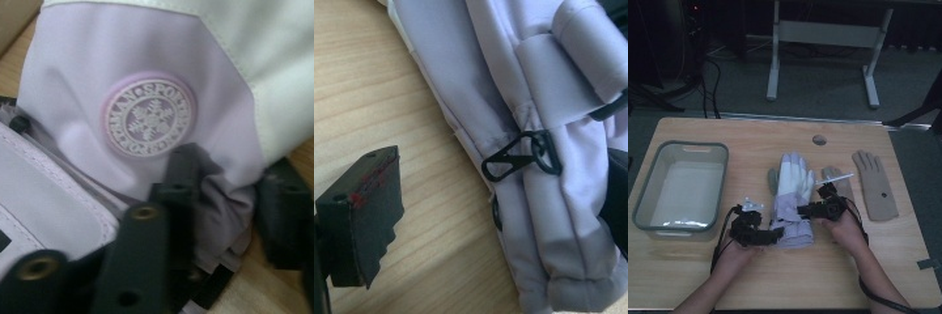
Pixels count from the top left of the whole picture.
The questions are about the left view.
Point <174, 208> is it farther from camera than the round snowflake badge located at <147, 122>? no
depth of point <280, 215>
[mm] about 71 mm
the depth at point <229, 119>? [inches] about 3.5 in
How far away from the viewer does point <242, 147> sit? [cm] about 8.5 cm
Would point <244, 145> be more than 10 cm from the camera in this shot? no
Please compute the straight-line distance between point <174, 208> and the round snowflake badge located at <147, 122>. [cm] about 3.3 cm
